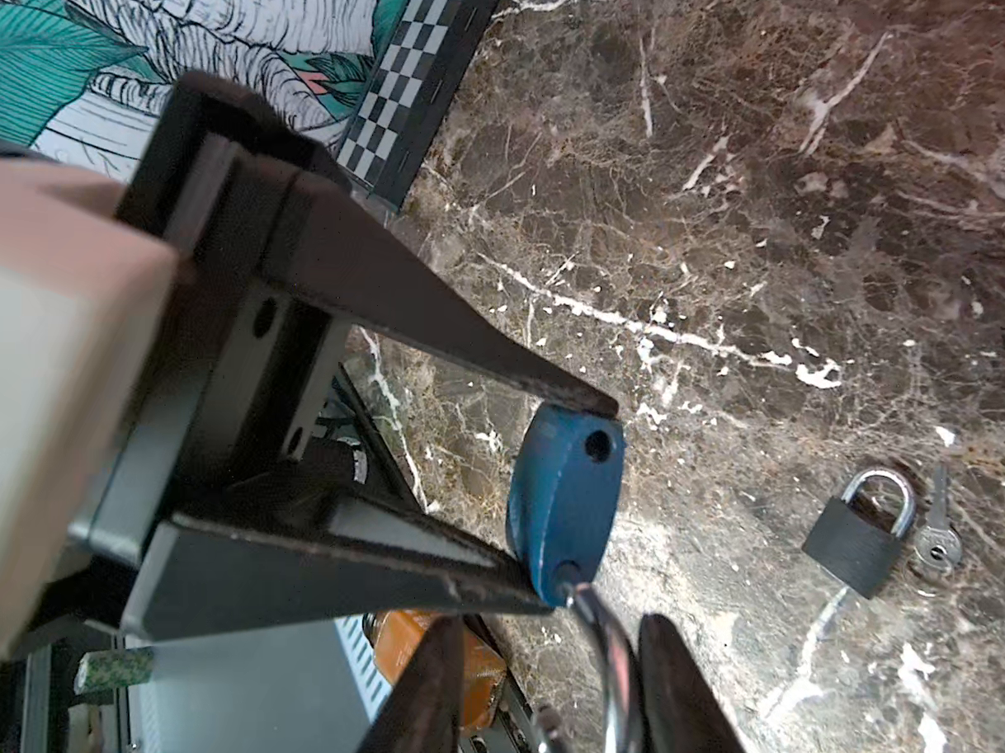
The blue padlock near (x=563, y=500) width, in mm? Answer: Somewhere near 24 mm.
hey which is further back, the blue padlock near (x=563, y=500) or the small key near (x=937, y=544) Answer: That would be the small key.
